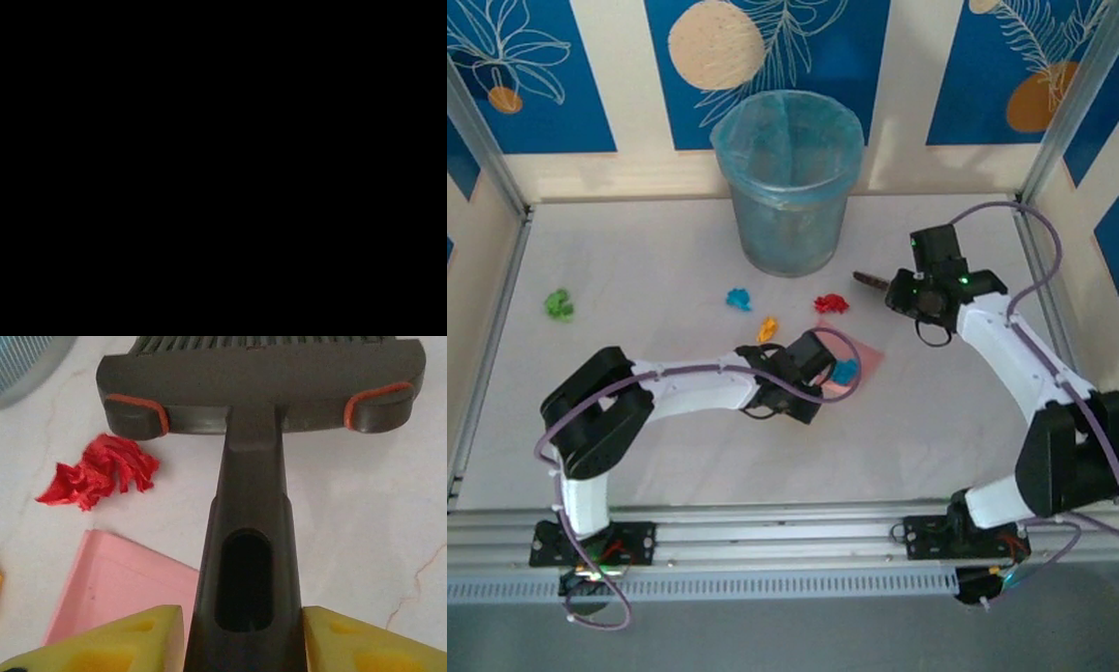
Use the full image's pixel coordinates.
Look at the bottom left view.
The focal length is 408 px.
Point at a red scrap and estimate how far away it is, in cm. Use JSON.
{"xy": [98, 473], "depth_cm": 24.8}
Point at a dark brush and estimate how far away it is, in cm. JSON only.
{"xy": [258, 376], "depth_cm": 16.4}
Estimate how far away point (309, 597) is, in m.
0.231
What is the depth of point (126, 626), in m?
0.079
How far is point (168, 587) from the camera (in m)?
0.256
